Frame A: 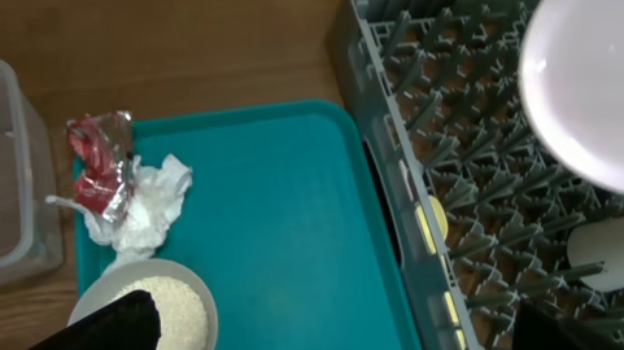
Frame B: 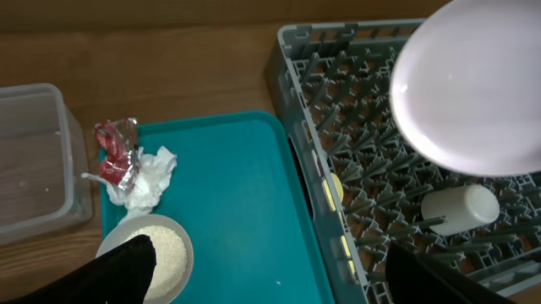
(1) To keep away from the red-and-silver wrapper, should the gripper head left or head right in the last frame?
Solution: right
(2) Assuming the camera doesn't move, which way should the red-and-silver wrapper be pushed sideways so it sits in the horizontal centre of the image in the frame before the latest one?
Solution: right
